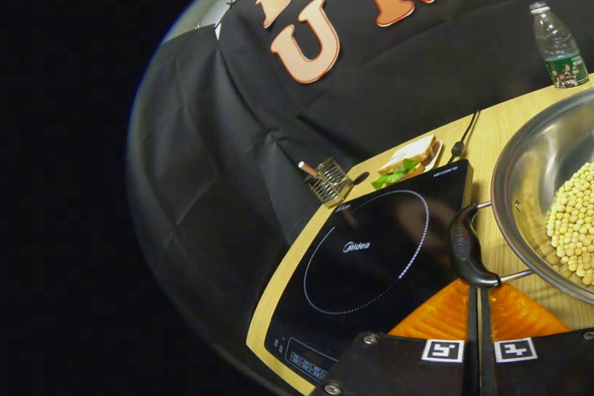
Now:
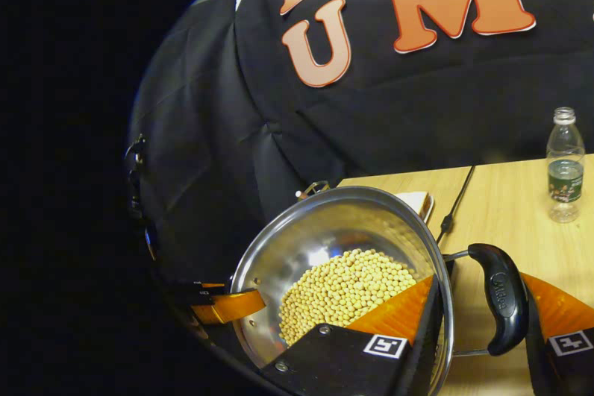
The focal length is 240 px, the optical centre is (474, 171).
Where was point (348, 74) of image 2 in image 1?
[340, 59]
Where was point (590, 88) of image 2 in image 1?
[567, 19]
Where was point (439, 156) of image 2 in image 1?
[441, 116]
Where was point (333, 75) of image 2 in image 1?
[326, 65]
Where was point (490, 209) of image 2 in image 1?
[505, 133]
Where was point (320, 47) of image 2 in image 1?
[308, 43]
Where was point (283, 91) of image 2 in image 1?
[281, 99]
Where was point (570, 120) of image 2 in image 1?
[546, 10]
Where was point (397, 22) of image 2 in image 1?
[375, 2]
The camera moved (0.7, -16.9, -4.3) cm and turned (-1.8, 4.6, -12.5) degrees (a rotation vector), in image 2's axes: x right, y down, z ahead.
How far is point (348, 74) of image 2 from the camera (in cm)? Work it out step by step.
In image 1: (340, 59)
Lens distortion: too large to triangulate
Depth by eye ≈ 55.7 cm
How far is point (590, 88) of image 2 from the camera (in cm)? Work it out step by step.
In image 1: (567, 19)
Lens distortion: too large to triangulate
Depth by eye ≈ 51.6 cm
